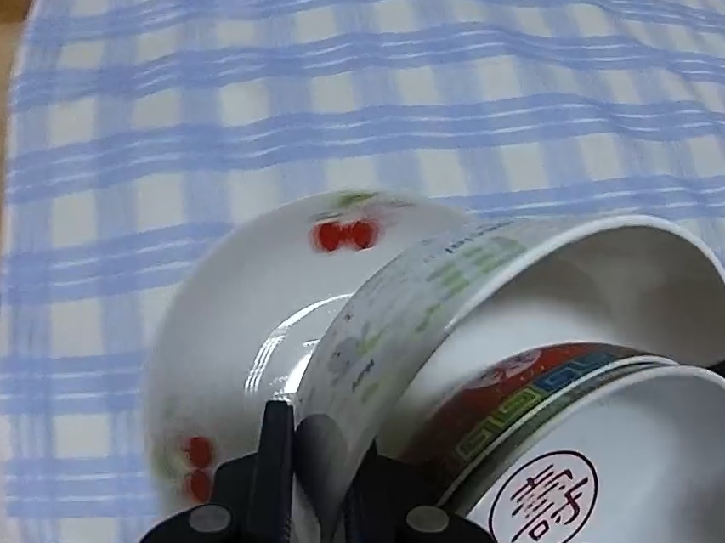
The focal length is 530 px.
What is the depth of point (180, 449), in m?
0.205
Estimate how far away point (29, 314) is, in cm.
23.7
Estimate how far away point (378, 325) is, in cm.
11.0
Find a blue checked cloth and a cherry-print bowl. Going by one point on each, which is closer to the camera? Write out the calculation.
Blue checked cloth: at (234, 49), depth ~ 28.9 cm
Cherry-print bowl: at (239, 333), depth ~ 23.1 cm
Comparison: 23.1 < 28.9
Closer: cherry-print bowl
